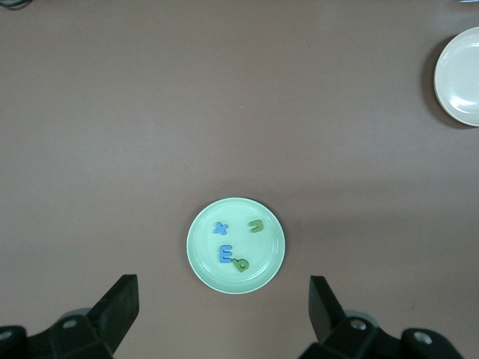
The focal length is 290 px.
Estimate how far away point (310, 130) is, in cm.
60.7
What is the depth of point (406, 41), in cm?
60.3
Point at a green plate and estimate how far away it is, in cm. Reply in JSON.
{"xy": [266, 250], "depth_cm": 61.2}
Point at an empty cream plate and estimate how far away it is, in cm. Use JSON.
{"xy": [460, 75], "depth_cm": 59.3}
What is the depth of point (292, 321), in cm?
62.8
